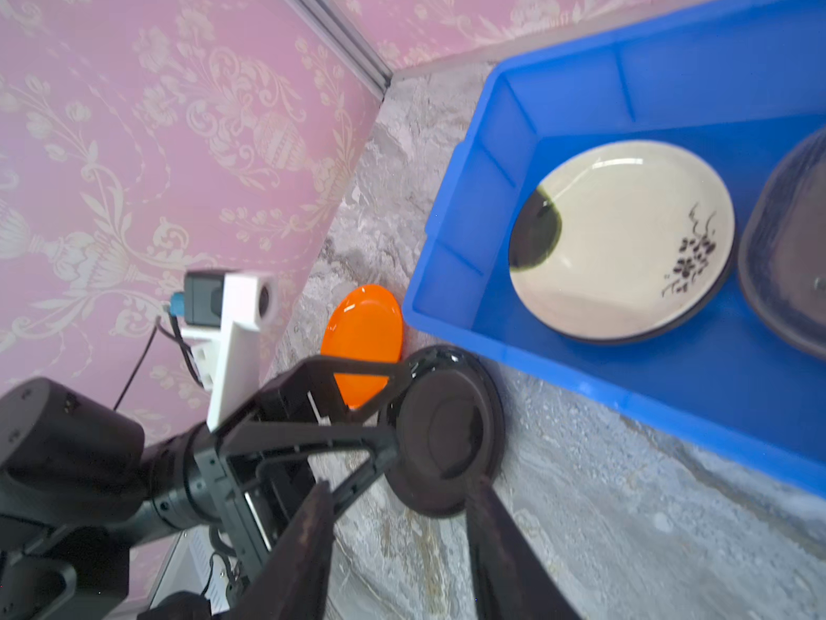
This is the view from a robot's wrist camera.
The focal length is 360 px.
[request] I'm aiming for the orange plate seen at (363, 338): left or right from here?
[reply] Left
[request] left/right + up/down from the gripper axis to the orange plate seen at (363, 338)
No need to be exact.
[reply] Left 0.05m, down 0.16m
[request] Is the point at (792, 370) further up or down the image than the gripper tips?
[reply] Up
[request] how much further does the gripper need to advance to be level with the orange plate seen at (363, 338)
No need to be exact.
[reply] Roughly 0.33m
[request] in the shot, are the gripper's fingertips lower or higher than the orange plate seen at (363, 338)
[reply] Lower
